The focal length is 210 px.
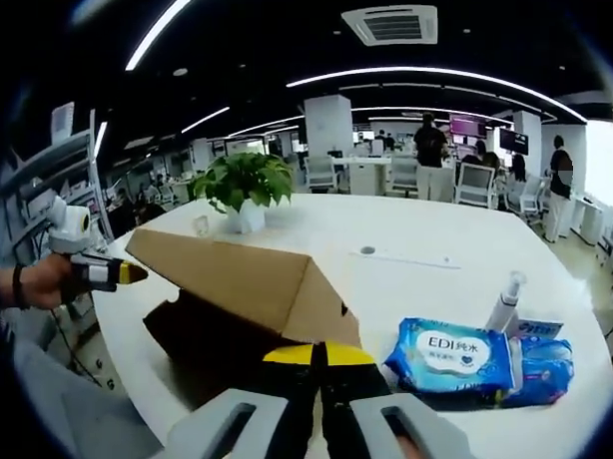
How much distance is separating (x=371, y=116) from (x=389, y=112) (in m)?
0.573

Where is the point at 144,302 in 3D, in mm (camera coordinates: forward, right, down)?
(406, -429, 181)

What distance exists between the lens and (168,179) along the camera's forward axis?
16.306 ft

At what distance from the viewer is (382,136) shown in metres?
5.445

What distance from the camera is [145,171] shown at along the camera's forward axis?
442.1cm

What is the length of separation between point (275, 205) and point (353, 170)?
7.697ft

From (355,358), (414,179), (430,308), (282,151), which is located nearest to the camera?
(355,358)

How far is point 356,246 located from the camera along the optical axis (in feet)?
1.874

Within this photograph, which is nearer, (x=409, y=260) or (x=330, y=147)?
(x=409, y=260)

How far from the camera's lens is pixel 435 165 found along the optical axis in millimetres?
2309

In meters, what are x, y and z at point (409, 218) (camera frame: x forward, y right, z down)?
(0.734, 0.391, -0.048)

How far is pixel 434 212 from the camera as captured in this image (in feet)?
2.540

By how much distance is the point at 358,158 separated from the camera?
331.2 centimetres

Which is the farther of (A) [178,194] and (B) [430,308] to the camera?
(A) [178,194]

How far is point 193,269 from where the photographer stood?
127mm

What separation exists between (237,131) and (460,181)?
582.5 centimetres

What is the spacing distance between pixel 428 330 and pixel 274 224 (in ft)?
2.233

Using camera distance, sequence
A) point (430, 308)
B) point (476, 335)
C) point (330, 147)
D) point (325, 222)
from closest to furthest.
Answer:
point (476, 335)
point (430, 308)
point (325, 222)
point (330, 147)

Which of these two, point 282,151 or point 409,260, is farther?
point 282,151

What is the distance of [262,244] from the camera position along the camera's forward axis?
0.652 metres

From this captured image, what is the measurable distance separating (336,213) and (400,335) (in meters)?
0.663

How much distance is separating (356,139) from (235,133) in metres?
3.596

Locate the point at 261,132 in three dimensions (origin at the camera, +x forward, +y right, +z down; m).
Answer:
(5.768, -1.386, -2.930)
